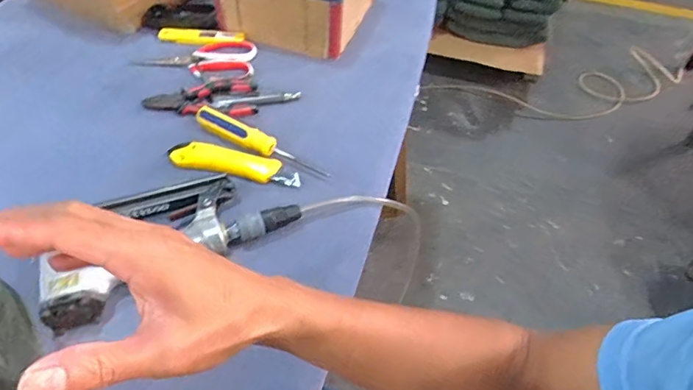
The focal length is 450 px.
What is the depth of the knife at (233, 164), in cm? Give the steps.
Edge pixels: (168, 150), (299, 175)
Real size across the view ~ 16.4 cm
Apparent size = sqrt((299 - 168)**2 + (175 - 150)**2) = 133 px
Distance = focal length * real size / apparent size = 450 * 16.4 / 133 = 55.5 cm
